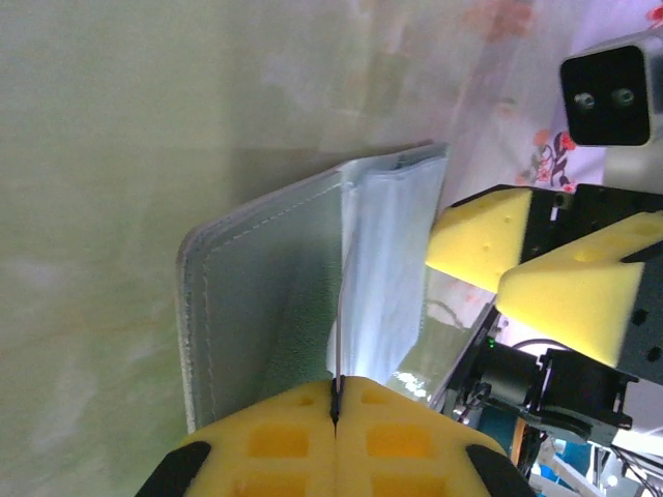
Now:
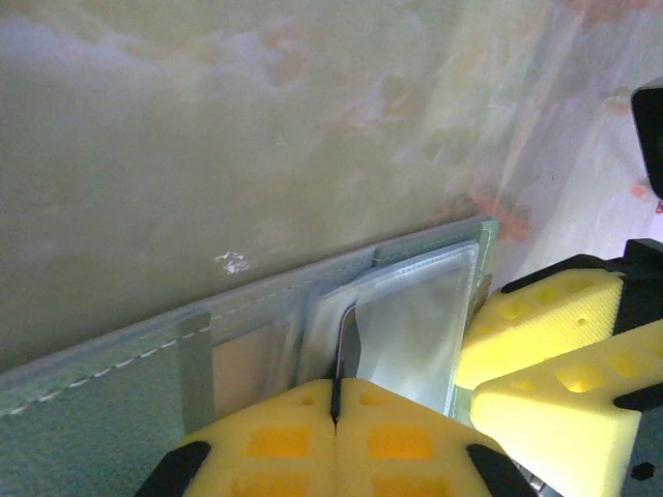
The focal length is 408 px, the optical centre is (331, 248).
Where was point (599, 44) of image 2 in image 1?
[494, 60]
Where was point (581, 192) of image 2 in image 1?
[483, 171]
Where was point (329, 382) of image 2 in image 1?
on the gripper
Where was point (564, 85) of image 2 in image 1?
[476, 84]
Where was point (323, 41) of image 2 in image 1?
out of view
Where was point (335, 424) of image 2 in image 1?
on the gripper
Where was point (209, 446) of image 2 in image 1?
on the gripper
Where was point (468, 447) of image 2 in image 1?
on the gripper
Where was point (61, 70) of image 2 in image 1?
out of view
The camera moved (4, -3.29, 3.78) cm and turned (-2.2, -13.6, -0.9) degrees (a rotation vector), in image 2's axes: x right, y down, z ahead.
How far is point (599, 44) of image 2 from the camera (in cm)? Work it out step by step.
Same point in image 1: (494, 60)
Lens distortion: small
Without the rotation = (494, 60) rotated by (2.2, 13.6, 0.9) degrees = (630, 16)
Parallax in x = 630 − 599 = 31 px
Pixels from centre = 630 − 331 = 299 px
Depth = (focal length × move right − pixels from centre × move ahead) / parallax = (408 × 4 − 299 × 3.78) / 31 = (1632 − 1130.22) / 31 = 501.78 / 31 = 16.2 cm
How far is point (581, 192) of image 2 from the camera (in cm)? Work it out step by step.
Same point in image 1: (483, 171)
Lens distortion: small
Without the rotation = (483, 171) rotated by (2.2, 13.6, 0.9) degrees = (610, 147)
Parallax in y = 147 − 192 = -45 px
Pixels from centre = 147 − 248 = -101 px
Depth = (focal length × move down − pixels from centre × move ahead) / parallax = (408 × (-3.29) − (-101) × 3.78) / (-45) = (-1342.32 − (-381.78)) / (-45) = -960.54 / (-45) = 21.3 cm
